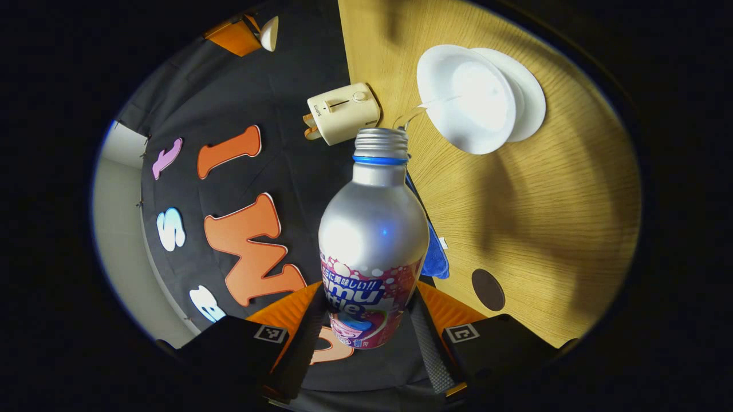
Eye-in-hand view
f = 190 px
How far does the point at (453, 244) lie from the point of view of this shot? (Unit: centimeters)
28.0 centimeters
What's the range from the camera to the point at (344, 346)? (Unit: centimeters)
46.4 centimeters
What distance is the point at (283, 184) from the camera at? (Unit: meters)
0.525 meters
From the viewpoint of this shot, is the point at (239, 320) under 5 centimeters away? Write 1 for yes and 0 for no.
0
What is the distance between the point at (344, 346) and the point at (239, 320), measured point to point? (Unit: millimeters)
619 millimeters
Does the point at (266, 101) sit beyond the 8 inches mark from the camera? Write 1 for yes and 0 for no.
1
